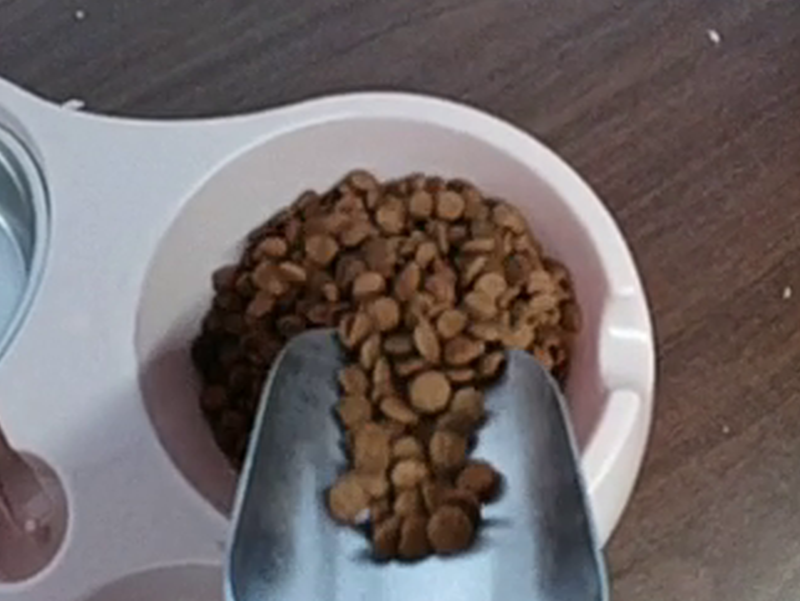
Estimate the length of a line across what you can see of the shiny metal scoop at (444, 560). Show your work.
Physical size: about 5.6 cm
Edges: (232, 538), (605, 578)
Apparent size = sqrt((605 - 232)^2 + (578 - 538)^2) = 375 px
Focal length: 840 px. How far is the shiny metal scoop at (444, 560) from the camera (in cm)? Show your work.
Distance = focal length * physical size / apparent size = 840 * 5.6 / 375 = 12.5 cm
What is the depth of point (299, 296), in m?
0.226
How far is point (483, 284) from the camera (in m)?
0.210
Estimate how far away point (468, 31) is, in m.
0.307
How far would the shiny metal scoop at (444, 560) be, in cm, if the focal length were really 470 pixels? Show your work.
Distance = focal length * physical size / apparent size = 470 * 5.6 / 375 = 7.0 cm
